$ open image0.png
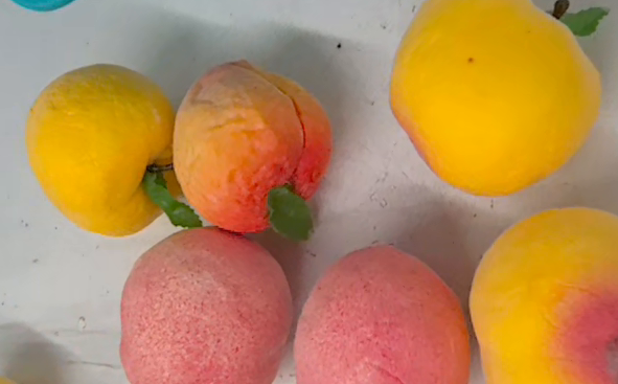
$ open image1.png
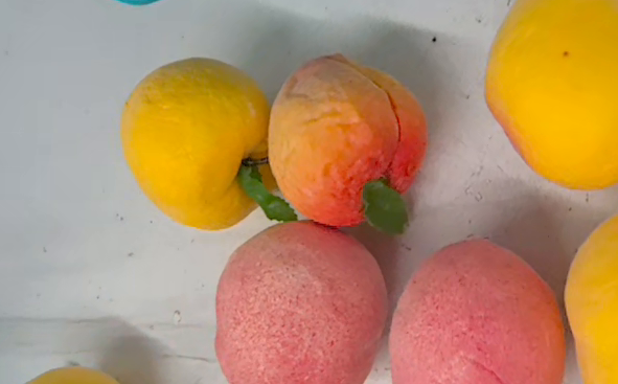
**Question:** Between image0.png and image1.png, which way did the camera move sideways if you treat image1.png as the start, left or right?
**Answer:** Right

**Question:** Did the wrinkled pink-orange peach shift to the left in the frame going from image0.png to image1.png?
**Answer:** No

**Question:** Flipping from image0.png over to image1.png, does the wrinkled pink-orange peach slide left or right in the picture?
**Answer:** Right

